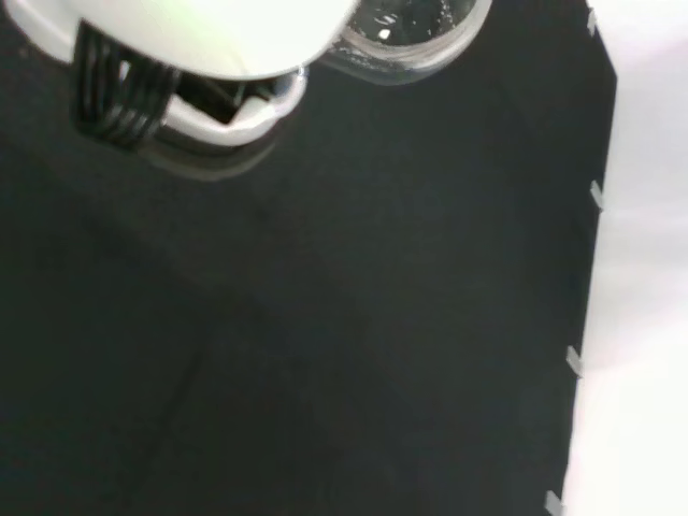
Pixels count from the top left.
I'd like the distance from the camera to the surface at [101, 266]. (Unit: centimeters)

31.1 cm

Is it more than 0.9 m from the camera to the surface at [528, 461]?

No

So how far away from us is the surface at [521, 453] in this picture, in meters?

0.632 m

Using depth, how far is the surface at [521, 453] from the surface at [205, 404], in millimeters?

387 mm

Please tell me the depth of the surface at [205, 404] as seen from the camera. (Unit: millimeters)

350 mm

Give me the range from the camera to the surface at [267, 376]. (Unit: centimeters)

38.6 cm

